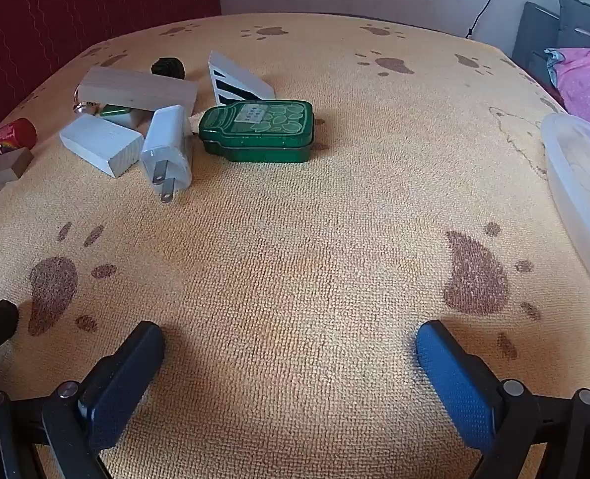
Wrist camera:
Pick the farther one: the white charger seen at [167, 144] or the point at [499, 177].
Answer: the point at [499, 177]
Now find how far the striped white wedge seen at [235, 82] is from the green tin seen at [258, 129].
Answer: 5.6 cm
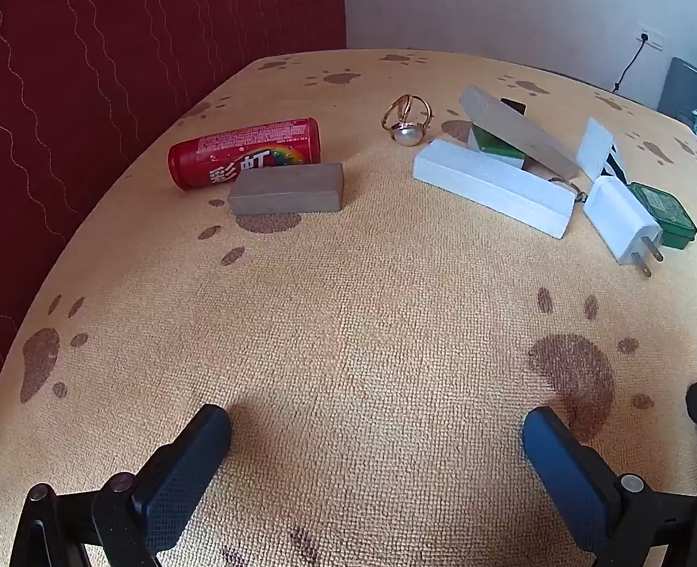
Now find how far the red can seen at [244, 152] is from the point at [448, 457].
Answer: 17.7 cm
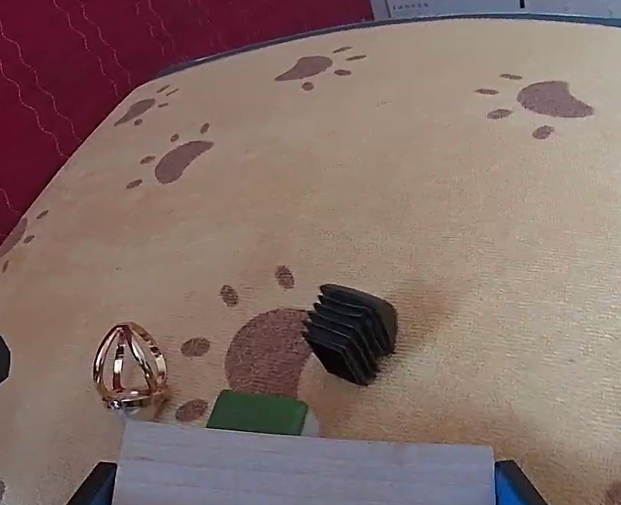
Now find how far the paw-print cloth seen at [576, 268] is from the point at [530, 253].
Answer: 1.8 cm
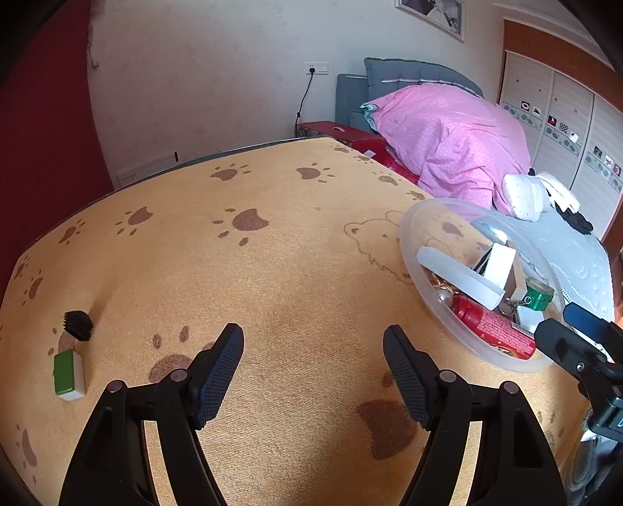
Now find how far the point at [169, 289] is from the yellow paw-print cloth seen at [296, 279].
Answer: 11.6 cm
